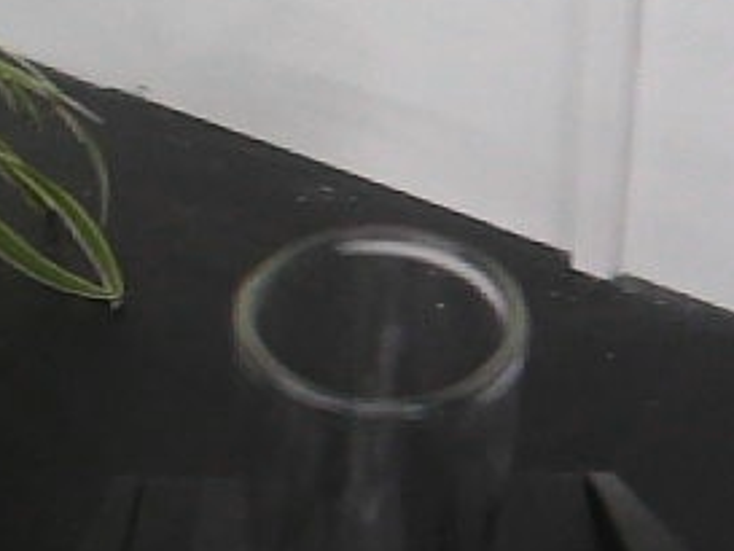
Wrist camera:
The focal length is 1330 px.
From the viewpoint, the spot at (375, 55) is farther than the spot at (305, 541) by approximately 76.3 cm.
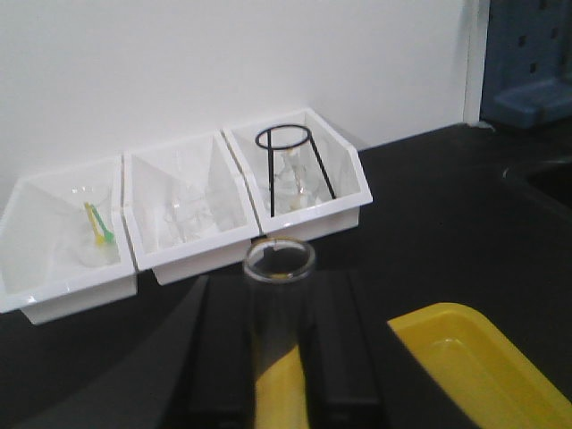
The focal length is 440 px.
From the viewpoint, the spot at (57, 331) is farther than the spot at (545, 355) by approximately 11.3 cm.
